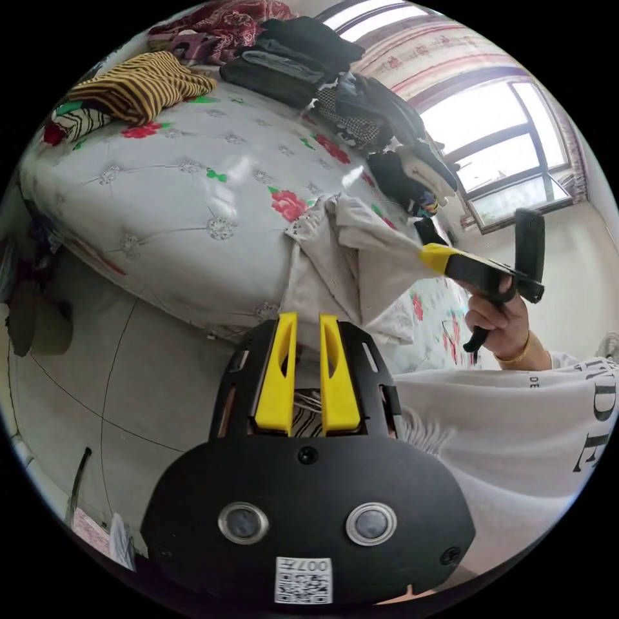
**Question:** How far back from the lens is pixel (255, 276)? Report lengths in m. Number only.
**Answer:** 0.202

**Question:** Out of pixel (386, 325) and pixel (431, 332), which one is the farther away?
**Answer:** pixel (431, 332)

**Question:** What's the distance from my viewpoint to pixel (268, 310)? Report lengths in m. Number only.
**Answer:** 0.216

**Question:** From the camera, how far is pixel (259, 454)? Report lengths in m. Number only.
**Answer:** 0.045

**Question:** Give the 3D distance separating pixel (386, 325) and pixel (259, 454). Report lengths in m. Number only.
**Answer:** 0.278

